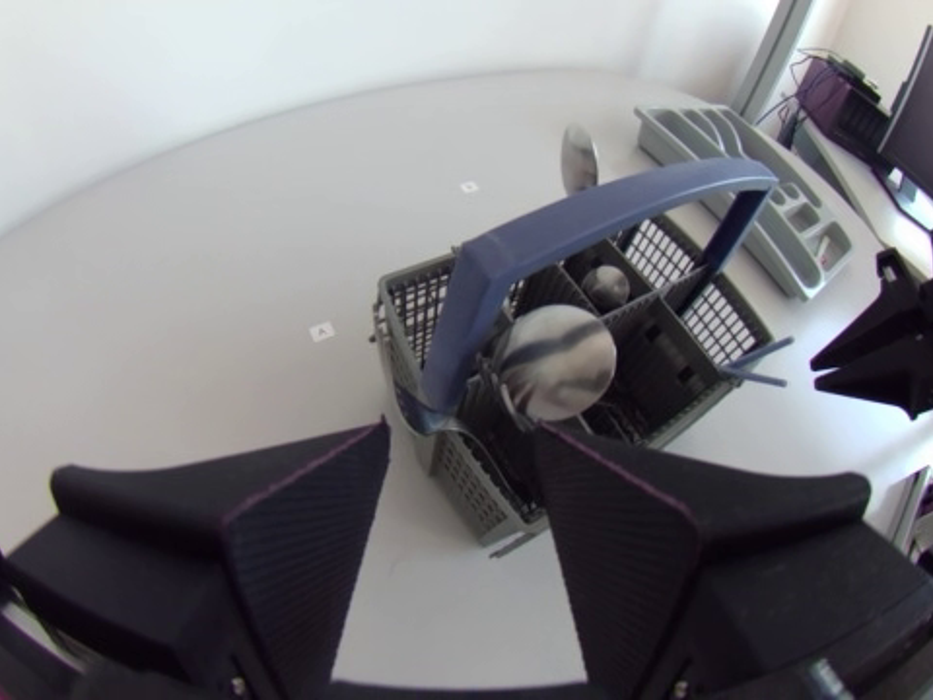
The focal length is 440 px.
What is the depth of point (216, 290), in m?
0.356
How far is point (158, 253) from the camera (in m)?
0.373
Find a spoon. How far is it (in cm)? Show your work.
Position in the image: (558, 360)
Edges: (499, 378), (615, 345)
Apparent span = sqrt((615 - 499)^2 + (378 - 345)^2) = 121 px
True span: about 4.6 cm
Depth = focal length * true span / apparent span = 440 * 4.6 / 121 = 16.7 cm
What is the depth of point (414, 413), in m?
0.196
